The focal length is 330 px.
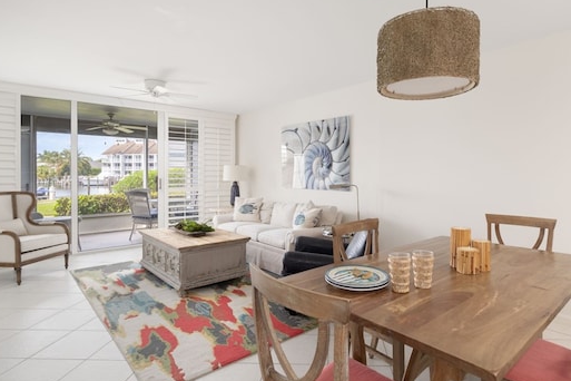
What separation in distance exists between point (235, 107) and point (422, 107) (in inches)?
133

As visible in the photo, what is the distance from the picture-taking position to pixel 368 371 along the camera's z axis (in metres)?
1.27

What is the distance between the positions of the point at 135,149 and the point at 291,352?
608cm

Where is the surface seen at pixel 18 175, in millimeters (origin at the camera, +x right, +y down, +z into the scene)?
(-3574, -204, 4607)

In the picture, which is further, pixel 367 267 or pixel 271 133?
pixel 271 133

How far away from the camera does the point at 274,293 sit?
0.99 metres

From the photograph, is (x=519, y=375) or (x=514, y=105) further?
(x=514, y=105)

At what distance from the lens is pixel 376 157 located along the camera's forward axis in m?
4.04

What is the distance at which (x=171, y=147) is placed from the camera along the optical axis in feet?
19.1

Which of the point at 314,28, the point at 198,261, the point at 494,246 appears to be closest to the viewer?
the point at 494,246

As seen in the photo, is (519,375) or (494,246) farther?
(494,246)

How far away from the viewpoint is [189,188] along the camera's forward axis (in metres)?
6.03

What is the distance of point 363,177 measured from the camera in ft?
13.8

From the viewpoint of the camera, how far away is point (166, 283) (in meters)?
3.67

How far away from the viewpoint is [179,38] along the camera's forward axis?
2.92 metres

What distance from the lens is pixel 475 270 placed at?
150 cm

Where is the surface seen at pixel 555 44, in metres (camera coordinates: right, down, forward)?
(2.27, -1.23, 2.59)

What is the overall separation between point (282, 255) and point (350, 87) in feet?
7.88

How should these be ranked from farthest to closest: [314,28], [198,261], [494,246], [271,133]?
[271,133] > [198,261] > [314,28] > [494,246]

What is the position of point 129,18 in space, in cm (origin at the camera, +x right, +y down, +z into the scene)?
(-119, -133, 258)

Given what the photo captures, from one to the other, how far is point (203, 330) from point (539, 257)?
236cm

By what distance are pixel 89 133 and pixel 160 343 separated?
492 centimetres

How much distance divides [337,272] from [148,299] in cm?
247
